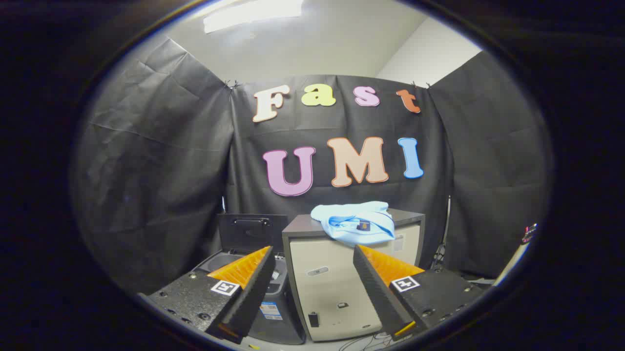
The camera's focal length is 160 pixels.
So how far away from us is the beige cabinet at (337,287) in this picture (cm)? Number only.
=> 29.8
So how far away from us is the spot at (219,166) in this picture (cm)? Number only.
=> 76.0
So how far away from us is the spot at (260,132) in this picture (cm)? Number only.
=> 85.7
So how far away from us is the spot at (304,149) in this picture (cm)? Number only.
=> 84.7
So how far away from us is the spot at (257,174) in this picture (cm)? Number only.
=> 83.2
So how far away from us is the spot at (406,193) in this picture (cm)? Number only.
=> 81.9
